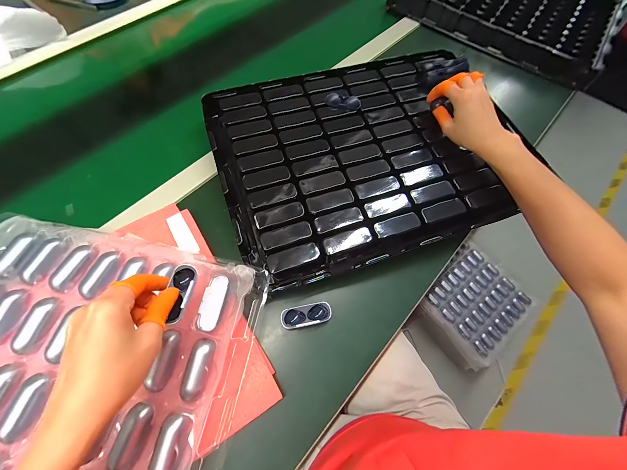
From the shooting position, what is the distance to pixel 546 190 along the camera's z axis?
0.332 meters

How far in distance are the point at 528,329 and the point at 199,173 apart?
114.3 cm

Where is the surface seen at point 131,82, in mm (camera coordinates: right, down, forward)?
(-696, -582, 1019)

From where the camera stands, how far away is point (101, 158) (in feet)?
1.380

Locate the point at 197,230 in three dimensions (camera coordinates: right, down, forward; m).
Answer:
(-0.158, -0.006, 0.364)

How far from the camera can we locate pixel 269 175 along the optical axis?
37.2cm

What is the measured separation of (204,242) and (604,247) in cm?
47.0

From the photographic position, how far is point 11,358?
0.274 meters

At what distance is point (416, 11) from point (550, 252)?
1.924 ft

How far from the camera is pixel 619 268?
0.282m

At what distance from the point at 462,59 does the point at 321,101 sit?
0.816 ft

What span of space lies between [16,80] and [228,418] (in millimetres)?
733

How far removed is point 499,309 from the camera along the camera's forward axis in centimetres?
94.5

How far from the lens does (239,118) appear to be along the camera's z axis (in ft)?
1.369

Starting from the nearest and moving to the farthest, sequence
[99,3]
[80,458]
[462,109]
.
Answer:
[80,458]
[462,109]
[99,3]

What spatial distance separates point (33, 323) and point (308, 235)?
31.7 cm

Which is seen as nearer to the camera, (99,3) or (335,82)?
(335,82)

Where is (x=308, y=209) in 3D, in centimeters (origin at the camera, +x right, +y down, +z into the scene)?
(-0.7, -3.4, 35.4)

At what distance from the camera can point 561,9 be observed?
628mm

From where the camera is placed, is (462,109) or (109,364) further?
(462,109)

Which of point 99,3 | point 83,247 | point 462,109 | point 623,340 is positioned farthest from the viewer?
point 99,3

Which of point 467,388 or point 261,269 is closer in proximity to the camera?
point 261,269

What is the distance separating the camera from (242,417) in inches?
10.79
